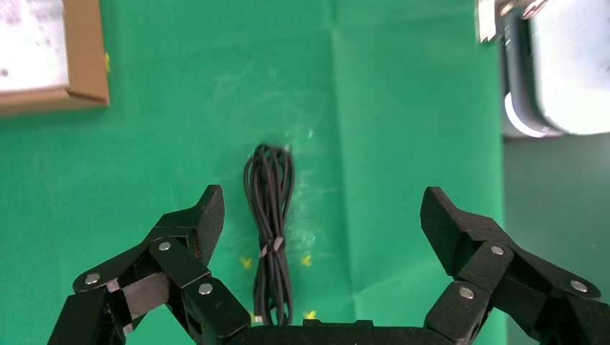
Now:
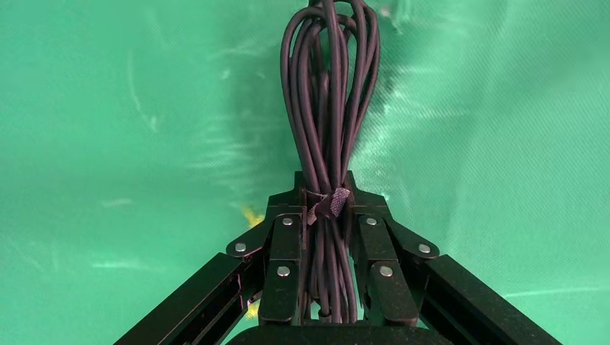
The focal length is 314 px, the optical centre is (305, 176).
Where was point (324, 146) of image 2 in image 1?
[269, 217]
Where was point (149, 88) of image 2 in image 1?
[178, 199]
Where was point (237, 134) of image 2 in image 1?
[227, 216]
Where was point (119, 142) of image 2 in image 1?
hidden
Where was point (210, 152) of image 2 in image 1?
hidden
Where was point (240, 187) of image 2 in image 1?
[234, 245]
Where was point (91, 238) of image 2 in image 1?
hidden
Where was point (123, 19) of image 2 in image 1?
[161, 168]
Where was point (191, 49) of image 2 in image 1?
[197, 176]
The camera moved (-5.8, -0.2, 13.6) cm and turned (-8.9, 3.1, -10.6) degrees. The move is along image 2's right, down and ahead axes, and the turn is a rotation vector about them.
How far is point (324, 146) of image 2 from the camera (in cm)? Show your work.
In image 1: (269, 217)
Lens distortion: small
Without the rotation = (269, 217) rotated by (8.9, -3.1, 10.6) degrees = (250, 159)
Disparity in x = 250 - 324 = -74 px
Pixels from centre = 250 - 305 = -55 px
Depth = (focal length · move right - pixels from centre · move ahead) / disparity = (314 · (-5.8) - (-55) · 13.6) / (-74) = (-1821.2 - (-748)) / (-74) = -1073.2 / (-74) = 14.5 cm
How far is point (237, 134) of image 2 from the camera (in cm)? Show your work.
In image 1: (227, 216)
Lens distortion: small
Without the rotation = (227, 216) rotated by (8.9, -3.1, 10.6) degrees = (208, 151)
Disparity in x = 208 - 237 = -29 px
Pixels from centre = 208 - 305 = -97 px
Depth = (focal length · move right - pixels from centre · move ahead) / disparity = (314 · (-5.8) - (-97) · 13.6) / (-29) = (-1821.2 - (-1319.2)) / (-29) = -502 / (-29) = 17.3 cm
